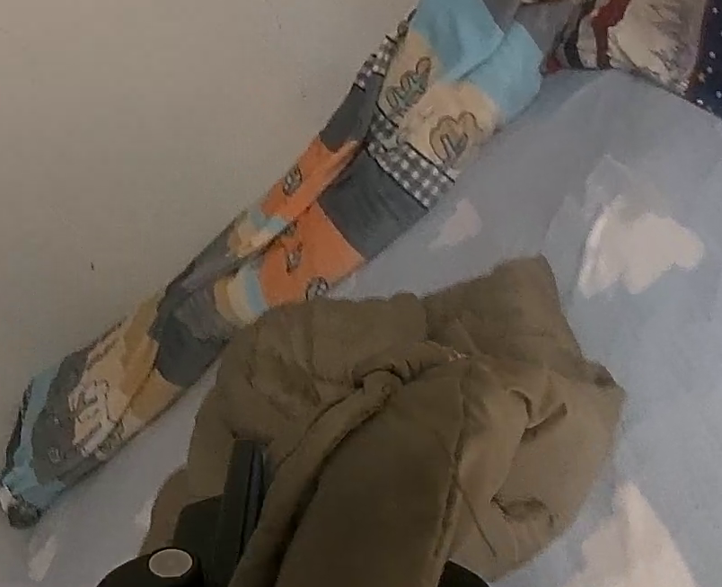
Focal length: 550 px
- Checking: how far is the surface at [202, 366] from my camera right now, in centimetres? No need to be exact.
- 101 centimetres.
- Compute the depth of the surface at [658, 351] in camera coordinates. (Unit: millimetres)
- 379 millimetres.
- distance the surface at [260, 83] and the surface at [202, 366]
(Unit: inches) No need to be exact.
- 27 inches.
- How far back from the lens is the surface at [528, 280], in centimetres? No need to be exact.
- 47 centimetres.
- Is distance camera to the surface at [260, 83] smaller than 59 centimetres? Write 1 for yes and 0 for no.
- 0
